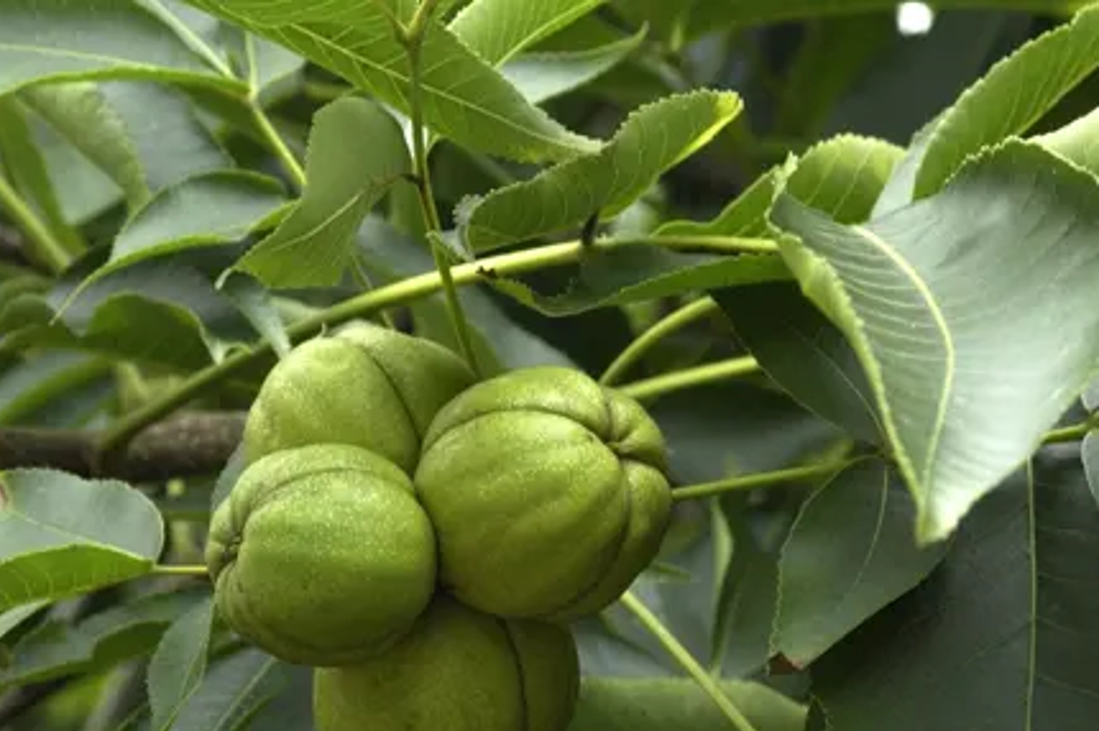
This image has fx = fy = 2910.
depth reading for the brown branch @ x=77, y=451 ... 49 centimeters
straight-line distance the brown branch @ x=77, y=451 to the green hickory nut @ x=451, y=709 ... 12 centimeters
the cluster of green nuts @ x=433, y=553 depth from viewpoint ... 40 centimeters
